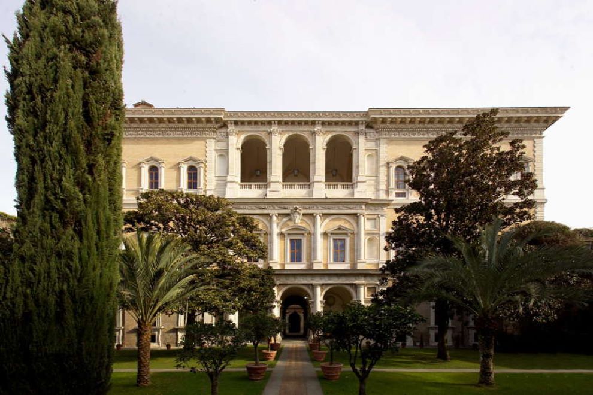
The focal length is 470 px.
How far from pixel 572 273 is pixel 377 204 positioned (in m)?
14.2

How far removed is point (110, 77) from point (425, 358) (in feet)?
73.8

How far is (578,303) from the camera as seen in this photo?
19.8m

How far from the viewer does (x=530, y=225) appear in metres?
30.0

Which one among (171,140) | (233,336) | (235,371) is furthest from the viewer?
(171,140)

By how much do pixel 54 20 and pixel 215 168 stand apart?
24.7m

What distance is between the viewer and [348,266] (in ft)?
114

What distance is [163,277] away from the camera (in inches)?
705

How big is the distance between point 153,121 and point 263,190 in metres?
9.83

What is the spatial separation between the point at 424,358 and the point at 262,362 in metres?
9.29

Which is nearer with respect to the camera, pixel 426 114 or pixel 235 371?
pixel 235 371

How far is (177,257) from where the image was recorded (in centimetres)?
1838

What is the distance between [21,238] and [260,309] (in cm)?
1765

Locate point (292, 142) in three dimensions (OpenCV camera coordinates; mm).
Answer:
(-320, -4552, 38625)

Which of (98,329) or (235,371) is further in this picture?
(235,371)

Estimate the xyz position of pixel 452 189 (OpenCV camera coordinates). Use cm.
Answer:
(801, -41, 2412)

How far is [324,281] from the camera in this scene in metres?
34.4

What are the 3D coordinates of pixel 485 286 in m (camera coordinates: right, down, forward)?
(7.23, 3.40, 17.98)

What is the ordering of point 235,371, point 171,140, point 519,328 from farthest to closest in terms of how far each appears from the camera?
1. point 171,140
2. point 519,328
3. point 235,371

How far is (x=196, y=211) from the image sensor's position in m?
26.6

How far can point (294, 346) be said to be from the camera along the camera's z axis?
108 ft

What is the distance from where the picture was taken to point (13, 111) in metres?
11.3

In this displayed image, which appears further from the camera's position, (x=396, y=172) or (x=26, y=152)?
(x=396, y=172)
